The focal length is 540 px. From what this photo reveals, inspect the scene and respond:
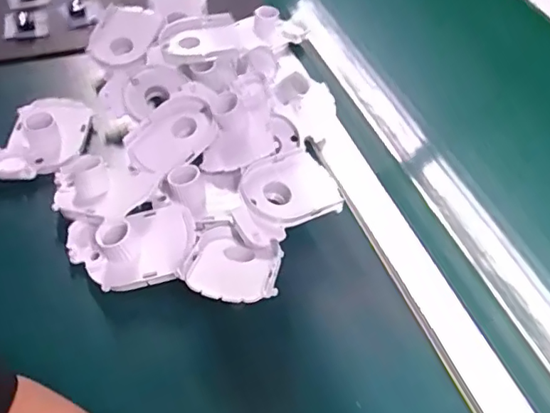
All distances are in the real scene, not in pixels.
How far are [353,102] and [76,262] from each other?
1.143ft

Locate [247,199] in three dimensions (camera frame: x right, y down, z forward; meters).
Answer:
(-0.022, -0.005, 0.439)

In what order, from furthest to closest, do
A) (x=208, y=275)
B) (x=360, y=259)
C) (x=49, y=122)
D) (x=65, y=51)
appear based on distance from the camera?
(x=65, y=51) → (x=49, y=122) → (x=360, y=259) → (x=208, y=275)

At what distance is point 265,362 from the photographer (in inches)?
15.44

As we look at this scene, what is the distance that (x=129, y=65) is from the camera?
0.554m

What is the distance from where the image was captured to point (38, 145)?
1.572 feet

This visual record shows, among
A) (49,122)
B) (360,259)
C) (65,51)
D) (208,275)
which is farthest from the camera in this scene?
(65,51)

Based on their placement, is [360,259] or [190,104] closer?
[360,259]

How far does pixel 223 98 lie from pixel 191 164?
0.226 feet

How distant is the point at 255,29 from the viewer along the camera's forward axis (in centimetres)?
63.4

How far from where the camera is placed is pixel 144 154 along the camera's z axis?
1.594 feet

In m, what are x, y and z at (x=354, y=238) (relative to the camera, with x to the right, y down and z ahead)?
(0.065, 0.026, 0.445)

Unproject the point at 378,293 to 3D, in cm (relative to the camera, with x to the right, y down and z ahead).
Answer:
(8.2, 6.8, 42.7)

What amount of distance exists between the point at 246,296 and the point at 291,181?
123 mm

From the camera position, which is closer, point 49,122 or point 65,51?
point 49,122

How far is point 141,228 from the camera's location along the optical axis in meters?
0.436

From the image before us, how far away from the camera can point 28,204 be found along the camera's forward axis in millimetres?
455

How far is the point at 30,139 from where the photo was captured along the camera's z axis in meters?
0.482

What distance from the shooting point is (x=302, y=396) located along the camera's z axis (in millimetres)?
381

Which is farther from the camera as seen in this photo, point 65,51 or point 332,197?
point 65,51

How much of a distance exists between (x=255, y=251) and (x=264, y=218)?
1.16 inches

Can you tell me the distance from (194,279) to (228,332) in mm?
53

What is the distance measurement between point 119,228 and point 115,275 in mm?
35
